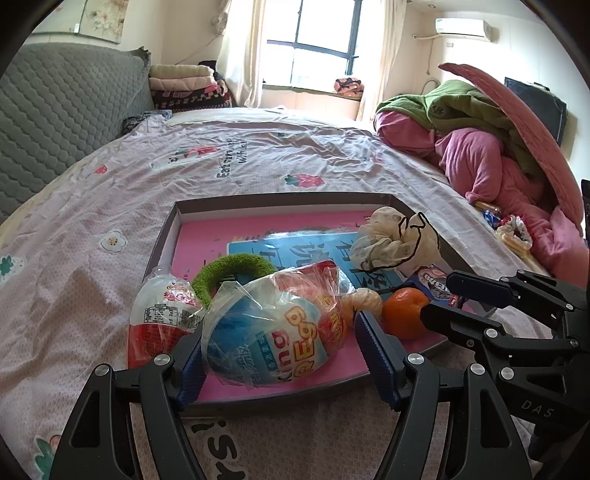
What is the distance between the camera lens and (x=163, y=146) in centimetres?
47.5

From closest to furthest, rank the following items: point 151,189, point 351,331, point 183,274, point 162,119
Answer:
point 351,331 < point 183,274 < point 151,189 < point 162,119

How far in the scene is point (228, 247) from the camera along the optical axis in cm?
23.3

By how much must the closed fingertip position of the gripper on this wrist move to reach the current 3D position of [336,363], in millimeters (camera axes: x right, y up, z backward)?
(31, -42, -13)

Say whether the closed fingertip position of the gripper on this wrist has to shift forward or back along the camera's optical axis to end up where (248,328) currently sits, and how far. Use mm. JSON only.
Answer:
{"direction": "back", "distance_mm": 52}

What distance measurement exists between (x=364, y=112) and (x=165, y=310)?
309.7 centimetres

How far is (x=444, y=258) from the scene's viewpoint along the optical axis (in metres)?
0.22

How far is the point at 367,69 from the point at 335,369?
3321 mm

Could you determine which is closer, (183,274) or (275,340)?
(275,340)

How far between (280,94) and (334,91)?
26.89 inches

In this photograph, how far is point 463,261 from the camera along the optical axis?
19.7 centimetres

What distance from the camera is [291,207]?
28.8cm

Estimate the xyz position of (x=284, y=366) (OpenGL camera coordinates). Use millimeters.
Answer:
(-3, -42, -78)

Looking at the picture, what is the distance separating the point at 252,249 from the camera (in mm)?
233

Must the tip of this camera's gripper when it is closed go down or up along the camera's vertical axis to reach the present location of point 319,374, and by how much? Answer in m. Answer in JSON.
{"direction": "down", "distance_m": 0.046}

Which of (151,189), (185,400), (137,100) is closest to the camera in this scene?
(185,400)

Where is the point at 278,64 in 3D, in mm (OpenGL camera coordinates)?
(-189, 2663, -2401)

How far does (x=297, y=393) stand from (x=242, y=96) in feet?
8.50

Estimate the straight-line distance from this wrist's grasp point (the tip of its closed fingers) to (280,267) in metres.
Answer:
0.09

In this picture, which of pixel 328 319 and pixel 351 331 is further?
pixel 351 331

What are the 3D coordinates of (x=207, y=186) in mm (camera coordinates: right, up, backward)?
(-136, 107, -337)

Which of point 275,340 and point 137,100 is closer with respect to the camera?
point 275,340

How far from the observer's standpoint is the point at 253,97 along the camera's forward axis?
2.03 meters

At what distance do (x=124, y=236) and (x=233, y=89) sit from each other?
2390mm

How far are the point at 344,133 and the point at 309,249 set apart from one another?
0.69 m

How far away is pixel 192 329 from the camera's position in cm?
10.5

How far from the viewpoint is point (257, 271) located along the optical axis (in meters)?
0.18
